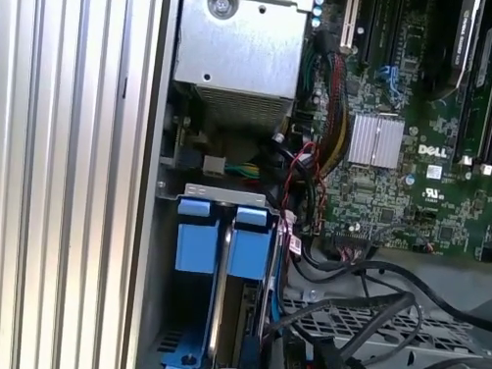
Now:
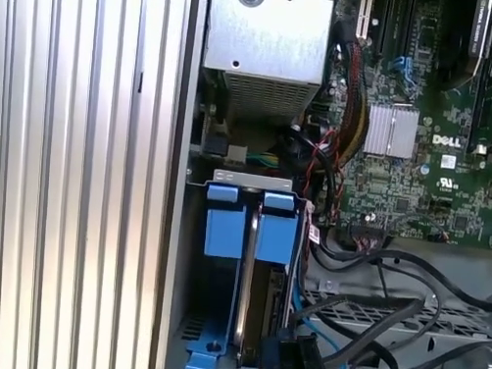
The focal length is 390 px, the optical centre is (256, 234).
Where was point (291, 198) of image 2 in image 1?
[264, 214]
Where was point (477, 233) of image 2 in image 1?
[463, 244]
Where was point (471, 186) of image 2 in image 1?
[457, 197]
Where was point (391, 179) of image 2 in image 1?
[376, 189]
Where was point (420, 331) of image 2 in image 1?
[401, 344]
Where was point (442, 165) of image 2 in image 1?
[428, 175]
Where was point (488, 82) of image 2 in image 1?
[474, 93]
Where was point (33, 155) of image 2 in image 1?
[16, 160]
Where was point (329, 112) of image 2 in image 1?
[314, 121]
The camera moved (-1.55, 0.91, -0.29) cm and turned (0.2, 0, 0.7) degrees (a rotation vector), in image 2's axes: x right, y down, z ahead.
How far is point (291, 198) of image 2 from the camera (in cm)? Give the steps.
Match in image 1: (264, 214)
Lens distortion: small
With the camera's turn undone = (264, 214) rotated by (-0.2, 0, -0.7) degrees = (264, 215)
Parallax in x = 264 − 291 = -27 px
Pixels from centre = 264 − 256 = 8 px
Depth = (focal length × move right − pixels from centre × move ahead) / parallax = (390 × (-1.55) − 8 × (-0.29)) / (-27) = (-604.5 − (-2.32)) / (-27) = -602.18 / (-27) = 22.3 cm
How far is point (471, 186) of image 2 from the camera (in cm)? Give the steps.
Match in image 1: (457, 197)
Lens distortion: small
With the camera's turn undone = (457, 197) rotated by (-0.2, 0, -0.7) degrees = (456, 196)
Parallax in x = 456 − 471 = -15 px
Pixels from centre = 456 − 256 = 200 px
Depth = (focal length × move right − pixels from centre × move ahead) / parallax = (390 × (-1.55) − 200 × (-0.29)) / (-15) = (-604.5 − (-58)) / (-15) = -546.5 / (-15) = 36.4 cm
